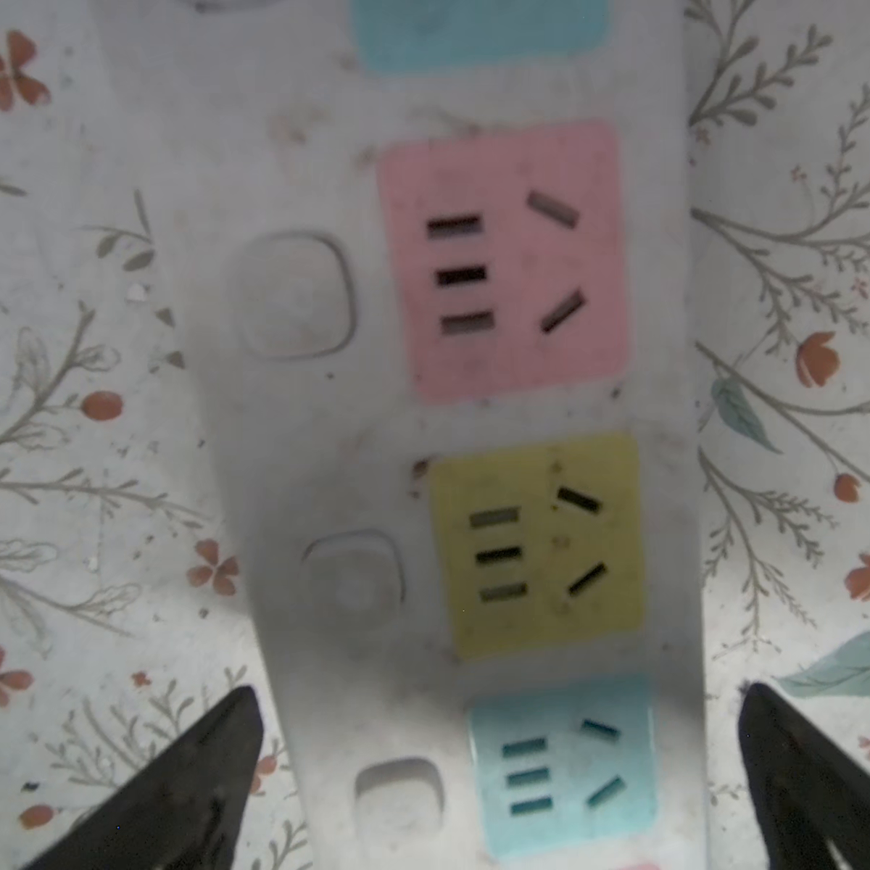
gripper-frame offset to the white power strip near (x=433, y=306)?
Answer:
0.9 centimetres left, 7.1 centimetres up, 1.1 centimetres forward
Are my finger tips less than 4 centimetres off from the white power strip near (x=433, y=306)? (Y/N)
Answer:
N
